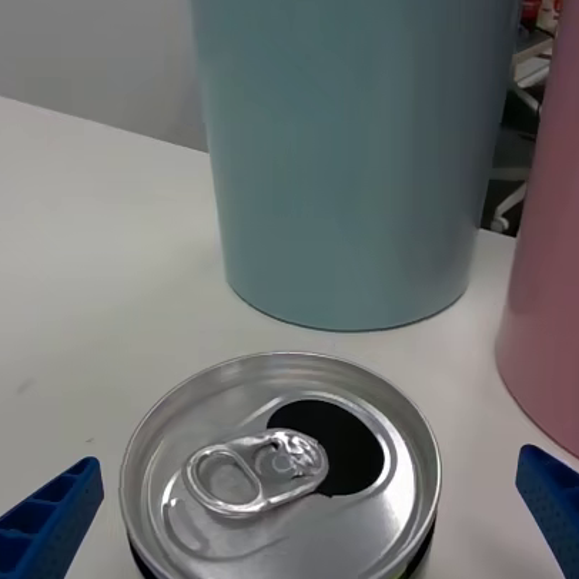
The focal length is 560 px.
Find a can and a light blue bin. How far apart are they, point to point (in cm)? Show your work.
Can: at (280, 551), depth ≈ 7.9 cm
Light blue bin: at (354, 56), depth ≈ 20.9 cm
Gap across the image ≈ 13.1 cm
Depth gap = 20.9 − 7.9 = 13.0 cm
Total distance = √(gap across the image² + depth gap²) = √(13.1² + 13.0²) = 18.5 cm
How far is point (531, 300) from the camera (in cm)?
22.0
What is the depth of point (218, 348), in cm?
27.7
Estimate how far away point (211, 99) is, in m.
0.251
